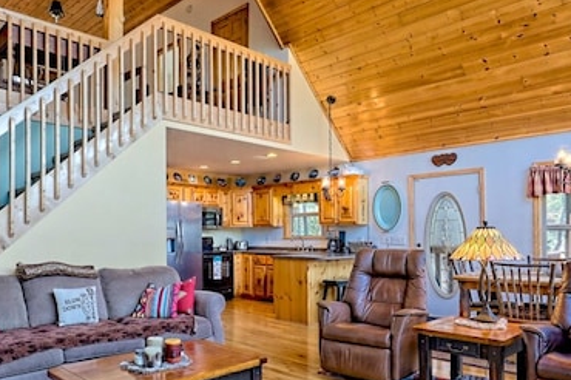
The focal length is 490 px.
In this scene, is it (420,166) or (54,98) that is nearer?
(54,98)

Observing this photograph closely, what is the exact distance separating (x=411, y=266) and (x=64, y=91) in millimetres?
3561

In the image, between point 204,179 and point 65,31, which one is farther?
point 204,179

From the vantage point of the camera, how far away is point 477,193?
6655 mm

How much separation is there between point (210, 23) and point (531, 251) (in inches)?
236

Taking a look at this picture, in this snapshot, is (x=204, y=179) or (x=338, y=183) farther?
(x=204, y=179)

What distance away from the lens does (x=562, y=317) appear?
3663 millimetres

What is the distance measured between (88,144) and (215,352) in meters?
2.56

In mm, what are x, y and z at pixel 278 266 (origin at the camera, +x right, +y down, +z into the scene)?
(-123, 1094, 6900)

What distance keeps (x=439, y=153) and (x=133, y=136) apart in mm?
4177

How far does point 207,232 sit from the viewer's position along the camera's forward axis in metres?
9.39

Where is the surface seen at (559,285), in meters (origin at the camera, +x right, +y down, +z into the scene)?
(2.30, 0.83, 4.48)

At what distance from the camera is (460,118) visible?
6.42m

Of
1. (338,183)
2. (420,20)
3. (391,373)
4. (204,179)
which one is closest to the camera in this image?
(391,373)

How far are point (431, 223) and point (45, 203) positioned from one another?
5.09 meters

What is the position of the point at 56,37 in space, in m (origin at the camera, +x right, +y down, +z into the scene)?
(-2.55, -1.69, 5.20)

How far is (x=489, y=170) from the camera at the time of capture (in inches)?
258

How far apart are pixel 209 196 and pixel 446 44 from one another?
16.8 feet

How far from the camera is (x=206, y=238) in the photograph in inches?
355

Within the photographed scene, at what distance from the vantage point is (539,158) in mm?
6208

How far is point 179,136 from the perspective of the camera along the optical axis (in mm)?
5820

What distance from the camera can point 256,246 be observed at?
31.3ft

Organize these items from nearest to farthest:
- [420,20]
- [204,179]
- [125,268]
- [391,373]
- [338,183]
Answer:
[391,373], [125,268], [420,20], [338,183], [204,179]
